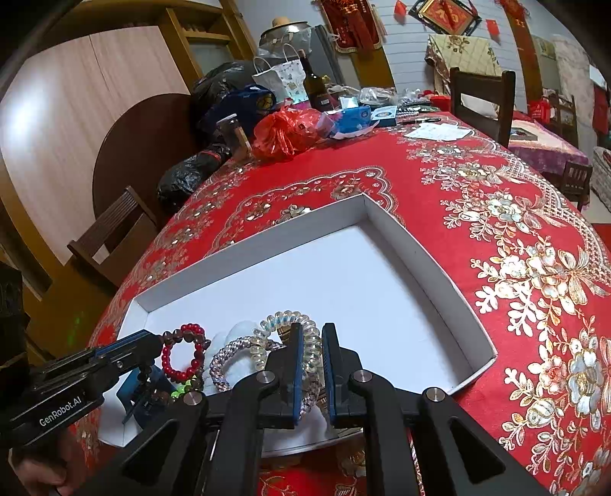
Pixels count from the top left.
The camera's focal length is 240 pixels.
[request] Tell me which of pixel (359,459) and pixel (184,87) sits nearer to the lens.
[reply] pixel (359,459)
[request] Tell me if pixel (186,228) is nearer to the camera than 44 in. (yes/no)
[reply] Yes.
[request] Need depth of pixel (369,118) from the camera. In inches, please.
[reply] 20.4
[request] is pixel (220,365) closer than 10 in to the camera
(yes/no)
[reply] Yes.
[request] Pixel (288,418) — depth? In inches, please.
[reply] 2.5
[request] Please report the distance between the lens and pixel (332,384). In inches, please.
[reply] 3.1
